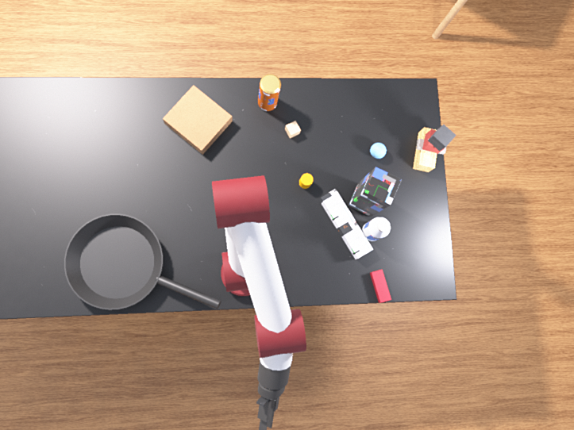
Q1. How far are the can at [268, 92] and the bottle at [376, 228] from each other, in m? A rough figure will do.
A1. 0.4 meters

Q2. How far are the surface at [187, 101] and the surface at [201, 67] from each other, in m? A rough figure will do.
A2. 0.7 meters

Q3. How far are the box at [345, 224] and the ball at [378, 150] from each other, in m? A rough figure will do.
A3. 0.2 meters

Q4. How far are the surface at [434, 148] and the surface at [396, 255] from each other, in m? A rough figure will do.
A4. 0.3 meters

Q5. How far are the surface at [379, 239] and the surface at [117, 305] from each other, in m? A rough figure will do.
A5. 0.7 meters

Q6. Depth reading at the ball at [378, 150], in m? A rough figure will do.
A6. Around 1.4 meters.

